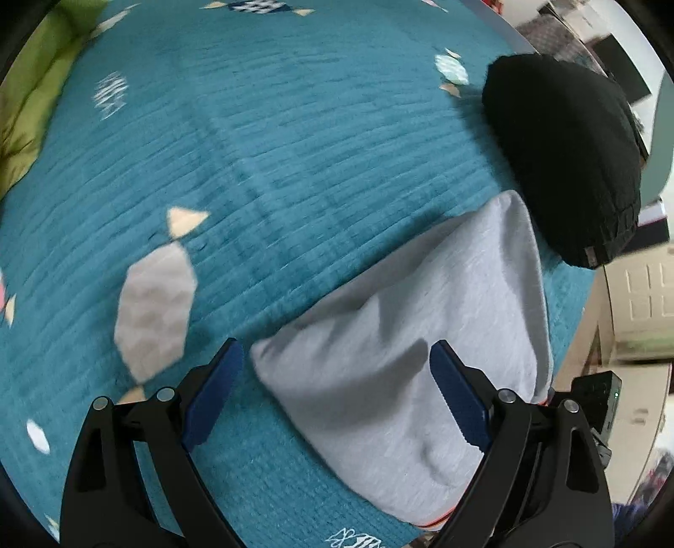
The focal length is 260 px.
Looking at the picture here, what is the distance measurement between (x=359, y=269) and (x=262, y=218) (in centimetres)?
8.1

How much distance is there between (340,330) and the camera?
0.144 m

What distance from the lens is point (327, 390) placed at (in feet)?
0.448

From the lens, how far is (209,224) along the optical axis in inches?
6.49

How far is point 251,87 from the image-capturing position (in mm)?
191

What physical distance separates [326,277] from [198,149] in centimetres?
14.8

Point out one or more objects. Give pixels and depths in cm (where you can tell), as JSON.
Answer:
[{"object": "teal quilted bedspread", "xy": [295, 148], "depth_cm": 19.4}, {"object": "black knitted garment", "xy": [565, 156]}]

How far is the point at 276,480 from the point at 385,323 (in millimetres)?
153

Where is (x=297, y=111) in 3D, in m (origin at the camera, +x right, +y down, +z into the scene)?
(-0.037, -0.145, 0.201)

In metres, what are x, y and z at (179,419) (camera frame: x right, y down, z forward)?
(-0.051, 0.047, 0.060)

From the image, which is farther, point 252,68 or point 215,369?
point 252,68

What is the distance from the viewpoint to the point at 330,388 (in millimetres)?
136

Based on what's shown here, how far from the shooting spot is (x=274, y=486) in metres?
0.146

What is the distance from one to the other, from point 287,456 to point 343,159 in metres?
0.244

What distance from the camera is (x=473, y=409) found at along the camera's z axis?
0.233 ft

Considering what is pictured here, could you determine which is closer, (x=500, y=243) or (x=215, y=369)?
(x=215, y=369)

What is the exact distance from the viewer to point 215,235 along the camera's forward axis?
164 mm

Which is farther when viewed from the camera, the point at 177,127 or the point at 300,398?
the point at 177,127
